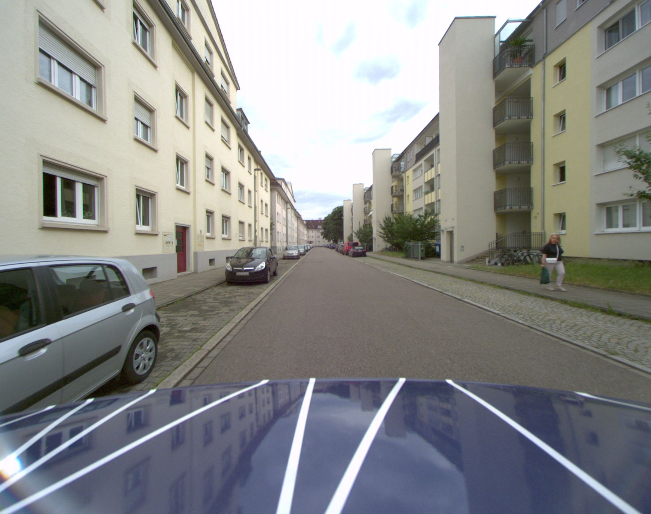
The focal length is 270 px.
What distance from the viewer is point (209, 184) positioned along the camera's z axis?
14132mm

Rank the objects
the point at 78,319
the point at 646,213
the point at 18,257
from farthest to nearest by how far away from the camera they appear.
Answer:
the point at 646,213
the point at 18,257
the point at 78,319

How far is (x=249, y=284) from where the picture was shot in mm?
9948

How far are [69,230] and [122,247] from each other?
5.20ft

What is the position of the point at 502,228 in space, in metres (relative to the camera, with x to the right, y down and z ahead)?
(12.63, -2.08, 19.60)

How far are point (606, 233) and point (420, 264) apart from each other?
904 cm

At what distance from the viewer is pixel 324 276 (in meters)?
13.5

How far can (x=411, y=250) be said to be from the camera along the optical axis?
23858 millimetres

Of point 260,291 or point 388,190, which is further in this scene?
point 388,190

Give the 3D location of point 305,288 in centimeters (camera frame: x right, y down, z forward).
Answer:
(-77, 117, 999)

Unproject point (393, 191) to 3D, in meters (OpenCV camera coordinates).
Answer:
(10.31, -10.09, 41.01)

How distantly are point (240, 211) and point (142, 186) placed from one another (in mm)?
12079

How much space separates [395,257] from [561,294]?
800 inches

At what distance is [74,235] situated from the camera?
609cm

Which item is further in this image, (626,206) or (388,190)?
(388,190)

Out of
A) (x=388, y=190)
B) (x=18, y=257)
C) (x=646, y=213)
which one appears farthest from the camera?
(x=388, y=190)

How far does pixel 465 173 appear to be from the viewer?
17.7m

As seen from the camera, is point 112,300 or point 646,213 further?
point 646,213

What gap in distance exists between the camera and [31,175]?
5.15 metres

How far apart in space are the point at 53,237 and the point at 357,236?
62110 mm

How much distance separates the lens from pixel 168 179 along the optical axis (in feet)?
33.4

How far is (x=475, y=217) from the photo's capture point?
17883 mm

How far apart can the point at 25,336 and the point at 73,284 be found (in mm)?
588
